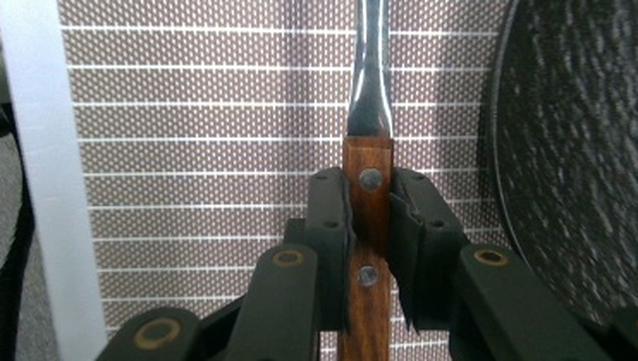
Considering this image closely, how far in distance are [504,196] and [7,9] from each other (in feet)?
0.59

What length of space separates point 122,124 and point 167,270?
6.0cm

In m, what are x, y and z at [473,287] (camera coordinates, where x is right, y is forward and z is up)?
(0.026, 0.063, -0.018)

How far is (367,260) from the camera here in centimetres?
9.3

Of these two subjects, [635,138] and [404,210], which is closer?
[404,210]

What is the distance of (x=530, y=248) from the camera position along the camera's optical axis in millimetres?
133

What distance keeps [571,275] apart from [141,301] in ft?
0.56

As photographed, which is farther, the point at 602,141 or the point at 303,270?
the point at 602,141

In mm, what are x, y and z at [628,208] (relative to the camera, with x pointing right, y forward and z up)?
(123, 143, -11)

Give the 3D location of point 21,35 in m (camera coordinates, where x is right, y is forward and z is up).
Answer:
(-0.100, 0.129, 0.049)

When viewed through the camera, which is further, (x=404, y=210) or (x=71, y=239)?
(x=71, y=239)

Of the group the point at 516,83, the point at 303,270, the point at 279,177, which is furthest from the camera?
the point at 279,177

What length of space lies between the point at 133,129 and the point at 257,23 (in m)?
0.06

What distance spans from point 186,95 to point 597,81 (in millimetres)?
148

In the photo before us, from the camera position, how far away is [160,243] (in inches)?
5.90

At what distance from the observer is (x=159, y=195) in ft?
0.47

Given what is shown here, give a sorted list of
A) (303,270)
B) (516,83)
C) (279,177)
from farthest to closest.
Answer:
(279,177), (516,83), (303,270)

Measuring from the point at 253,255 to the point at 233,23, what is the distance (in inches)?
3.48

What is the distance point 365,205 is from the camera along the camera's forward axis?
9.3 cm

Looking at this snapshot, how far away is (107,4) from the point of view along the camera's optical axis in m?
0.13

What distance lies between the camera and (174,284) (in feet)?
0.51

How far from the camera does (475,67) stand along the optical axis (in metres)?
0.14

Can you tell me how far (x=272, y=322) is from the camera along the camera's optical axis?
0.06m
